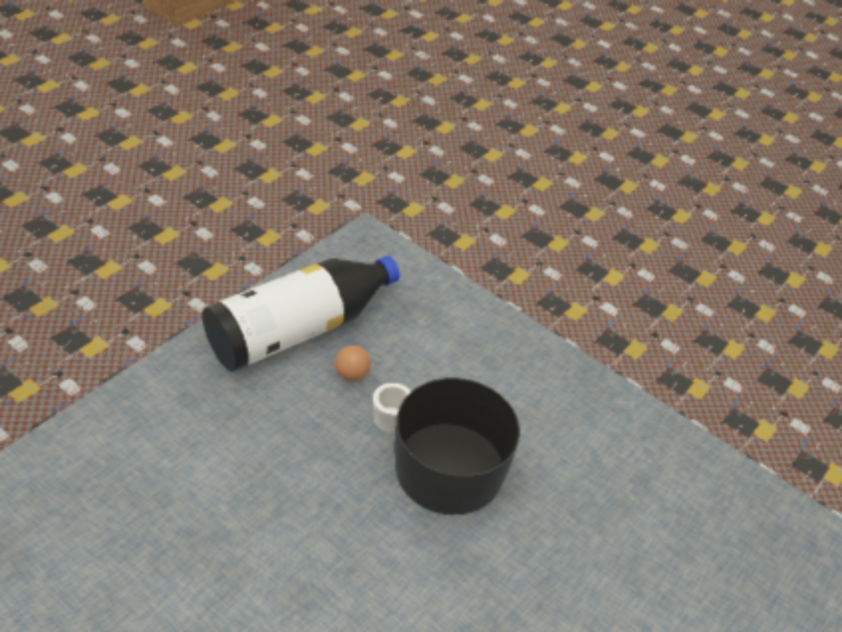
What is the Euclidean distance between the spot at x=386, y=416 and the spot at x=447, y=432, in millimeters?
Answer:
65
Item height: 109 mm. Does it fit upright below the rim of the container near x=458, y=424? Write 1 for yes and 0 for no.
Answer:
0
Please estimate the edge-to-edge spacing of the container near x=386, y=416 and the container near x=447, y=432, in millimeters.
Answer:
6
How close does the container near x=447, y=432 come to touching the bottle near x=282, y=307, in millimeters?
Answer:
139
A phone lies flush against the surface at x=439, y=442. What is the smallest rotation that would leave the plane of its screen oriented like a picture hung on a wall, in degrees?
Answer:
90
